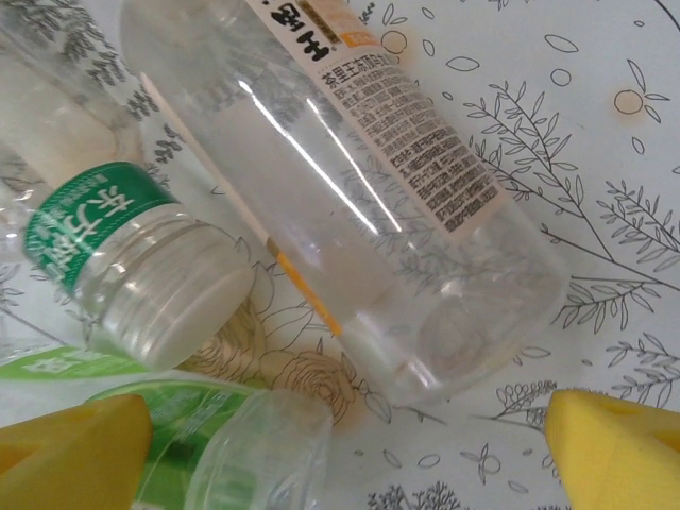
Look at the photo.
<question>To separate the white printed label at x=449, y=185 from the green label at x=81, y=215 by inserting the gripper between them, on which side of the green label at x=81, y=215 does it enter in the image, left or right?</question>
<answer>Right</answer>
<question>If the white printed label at x=449, y=185 started tipping sideways toward the green label at x=81, y=215, which side of the white printed label at x=449, y=185, right or left as the camera sees it, would need a brace?</question>
<answer>Left</answer>
